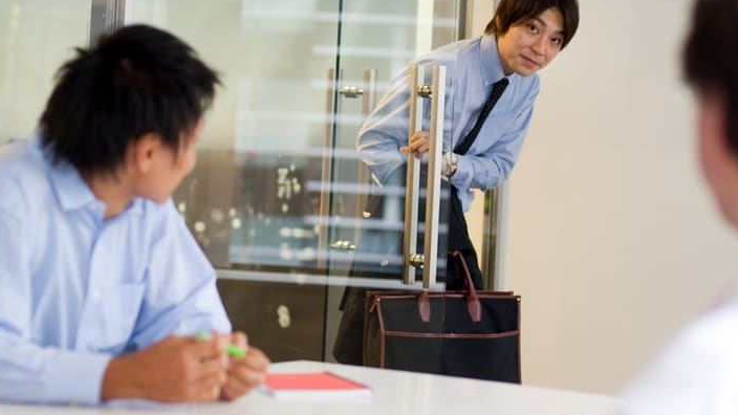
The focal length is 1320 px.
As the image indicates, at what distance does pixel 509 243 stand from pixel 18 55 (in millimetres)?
2685

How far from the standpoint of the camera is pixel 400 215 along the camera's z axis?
411 centimetres

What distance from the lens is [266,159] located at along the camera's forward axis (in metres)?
4.08

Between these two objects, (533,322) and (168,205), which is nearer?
(168,205)

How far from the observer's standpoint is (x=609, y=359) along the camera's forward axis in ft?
17.8

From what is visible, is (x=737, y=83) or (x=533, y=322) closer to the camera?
(x=737, y=83)

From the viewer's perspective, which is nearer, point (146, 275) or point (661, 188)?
point (146, 275)

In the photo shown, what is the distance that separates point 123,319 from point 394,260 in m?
1.84

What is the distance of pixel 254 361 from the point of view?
2207 mm

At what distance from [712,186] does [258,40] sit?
298cm

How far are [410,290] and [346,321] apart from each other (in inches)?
8.8

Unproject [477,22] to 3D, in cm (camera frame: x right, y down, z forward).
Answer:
(46, -79, 562)

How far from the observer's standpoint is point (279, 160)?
408cm

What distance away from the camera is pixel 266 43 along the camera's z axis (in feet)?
13.3

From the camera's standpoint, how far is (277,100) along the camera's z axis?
4.08 meters

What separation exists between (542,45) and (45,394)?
258 centimetres

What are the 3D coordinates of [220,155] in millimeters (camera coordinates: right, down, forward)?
(-456, -160, 4066)

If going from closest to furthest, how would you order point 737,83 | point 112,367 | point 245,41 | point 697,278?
point 737,83
point 112,367
point 245,41
point 697,278

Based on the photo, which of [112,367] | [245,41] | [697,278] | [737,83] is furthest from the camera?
[697,278]

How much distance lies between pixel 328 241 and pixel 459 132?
602mm

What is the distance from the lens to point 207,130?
401 centimetres

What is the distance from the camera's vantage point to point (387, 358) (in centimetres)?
377

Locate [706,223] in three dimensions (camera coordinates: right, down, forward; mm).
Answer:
(1329, 64, 5238)
